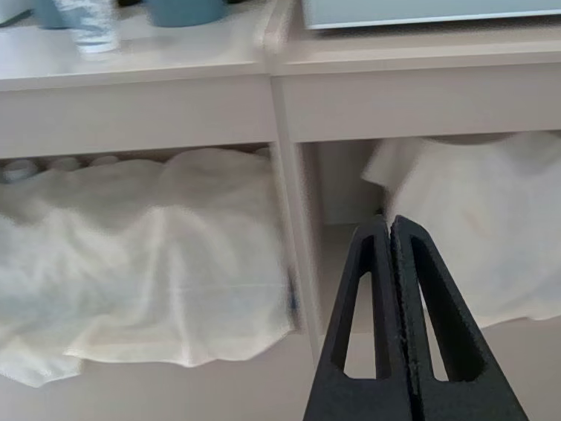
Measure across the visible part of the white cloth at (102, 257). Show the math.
Physical size ≈ 37.9 cm
Opposite edges: (91, 167), (115, 361)
Apparent size = √((115 - 91)² + (361 - 167)²) = 195 px
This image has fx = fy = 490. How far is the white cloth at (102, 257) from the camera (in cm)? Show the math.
Distance = focal length · physical size / apparent size = 490 · 37.9 / 195 = 95.2 cm
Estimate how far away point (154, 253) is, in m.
0.852
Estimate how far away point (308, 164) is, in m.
0.778
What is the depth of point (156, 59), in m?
0.599
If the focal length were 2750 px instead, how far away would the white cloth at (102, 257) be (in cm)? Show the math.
Distance = focal length · physical size / apparent size = 2750 · 37.9 / 195 = 534.5 cm
